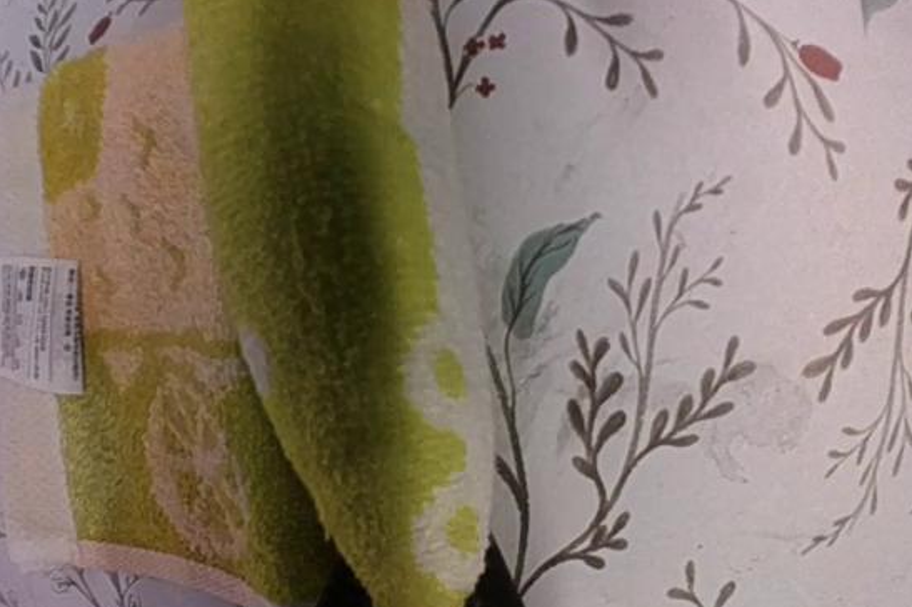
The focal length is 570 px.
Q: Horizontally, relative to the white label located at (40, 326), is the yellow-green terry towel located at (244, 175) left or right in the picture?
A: right
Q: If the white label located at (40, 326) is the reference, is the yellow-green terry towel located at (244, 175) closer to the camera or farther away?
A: closer
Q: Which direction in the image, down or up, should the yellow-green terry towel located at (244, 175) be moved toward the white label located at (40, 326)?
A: down
